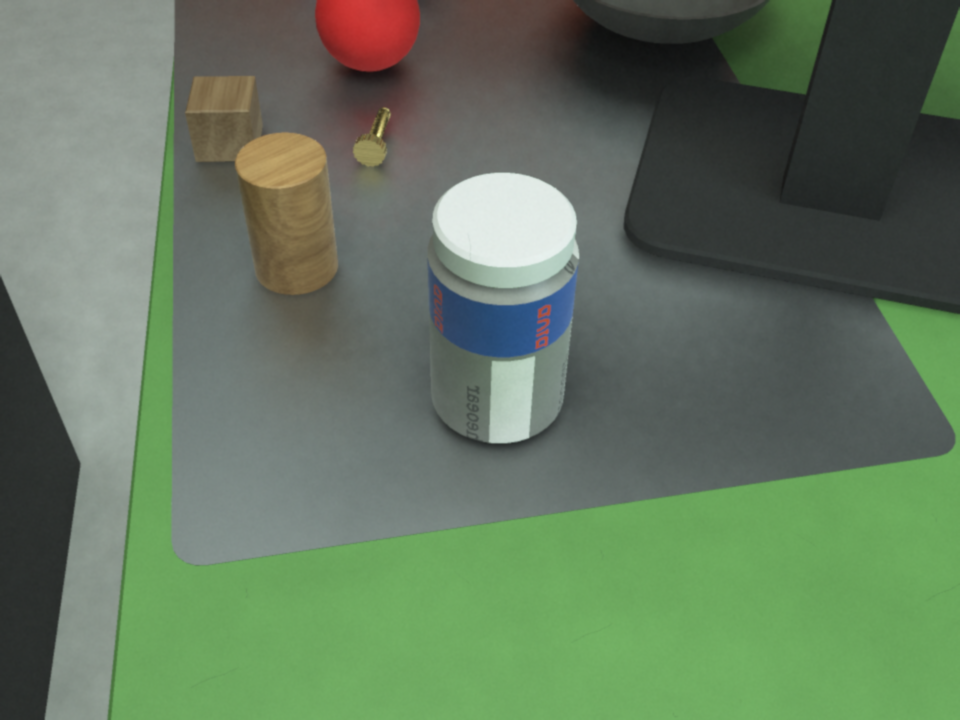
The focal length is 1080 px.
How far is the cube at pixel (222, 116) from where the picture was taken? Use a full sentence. The cube at pixel (222, 116) has a depth from the camera of 61.8 centimetres.
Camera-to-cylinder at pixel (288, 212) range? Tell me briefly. The depth of the cylinder at pixel (288, 212) is 52.5 centimetres.
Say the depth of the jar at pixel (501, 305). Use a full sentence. The camera is separated from the jar at pixel (501, 305) by 43.0 centimetres.
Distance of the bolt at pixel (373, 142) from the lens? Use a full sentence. The estimated depth of the bolt at pixel (373, 142) from the camera is 62.8 centimetres.
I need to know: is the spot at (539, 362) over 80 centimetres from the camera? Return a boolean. False
